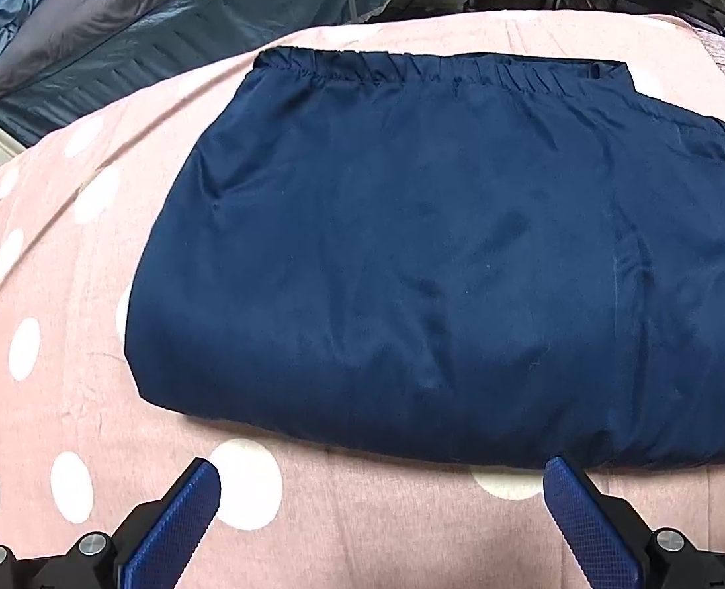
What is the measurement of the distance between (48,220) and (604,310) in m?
0.59

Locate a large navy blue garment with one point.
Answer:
(489, 267)

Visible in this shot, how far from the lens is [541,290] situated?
7.85 inches

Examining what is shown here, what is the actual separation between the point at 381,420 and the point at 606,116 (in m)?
0.28

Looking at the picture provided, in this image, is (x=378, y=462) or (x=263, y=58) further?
(x=263, y=58)

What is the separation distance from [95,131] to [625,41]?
0.69 meters

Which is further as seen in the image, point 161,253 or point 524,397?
point 161,253

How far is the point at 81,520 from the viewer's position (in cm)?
27.2

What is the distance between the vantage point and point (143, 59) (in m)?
0.90

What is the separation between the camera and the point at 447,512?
0.24m

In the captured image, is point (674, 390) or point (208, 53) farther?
point (208, 53)

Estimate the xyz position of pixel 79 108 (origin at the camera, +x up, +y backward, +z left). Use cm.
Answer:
(69.1, -106.1, 100.5)

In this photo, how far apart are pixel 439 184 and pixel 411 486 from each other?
0.20 metres

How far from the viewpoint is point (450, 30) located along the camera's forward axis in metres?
0.39

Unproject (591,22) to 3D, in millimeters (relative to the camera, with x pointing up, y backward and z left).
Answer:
(345, -352, -269)

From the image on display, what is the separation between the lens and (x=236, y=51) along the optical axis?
90.0cm

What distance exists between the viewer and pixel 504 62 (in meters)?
0.30

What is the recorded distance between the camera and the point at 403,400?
210 mm
